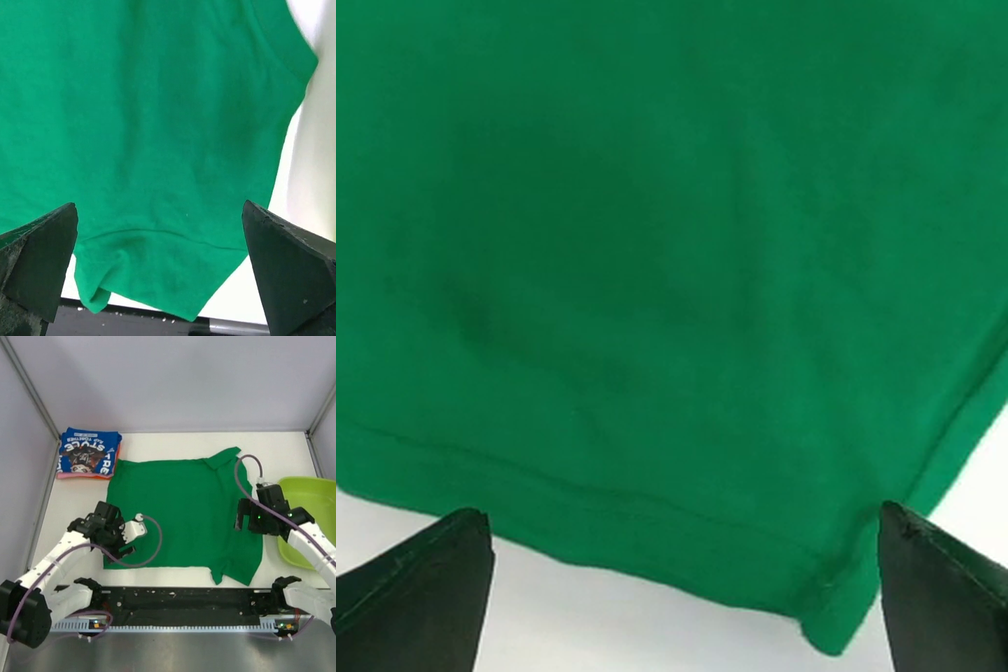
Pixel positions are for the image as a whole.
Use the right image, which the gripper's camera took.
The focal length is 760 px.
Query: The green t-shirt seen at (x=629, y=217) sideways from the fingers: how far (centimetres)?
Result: left 1.1 centimetres
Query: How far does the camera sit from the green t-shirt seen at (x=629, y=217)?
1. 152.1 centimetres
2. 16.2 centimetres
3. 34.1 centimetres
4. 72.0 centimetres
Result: 2. 16.2 centimetres
